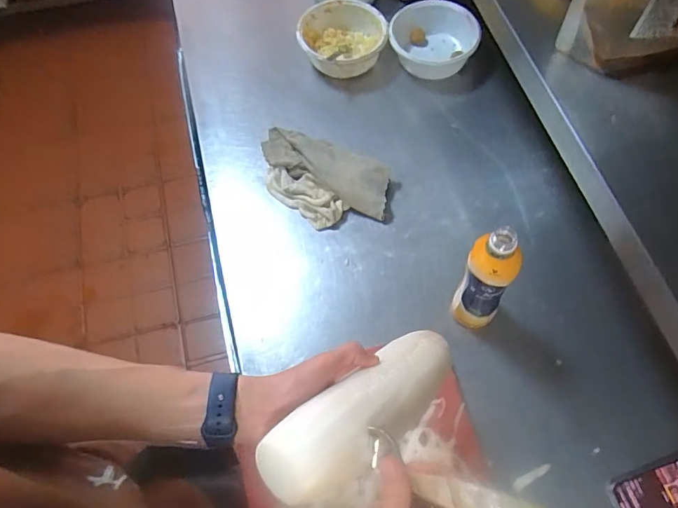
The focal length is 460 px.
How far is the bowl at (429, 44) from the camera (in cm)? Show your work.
Endpoints: (388, 37), (482, 37)
True size ≈ 18.7 cm
Apparent size = 482 - 388 = 94 px
Depth = focal length · true size / apparent size = 460 · 18.7 / 94 = 91.5 cm
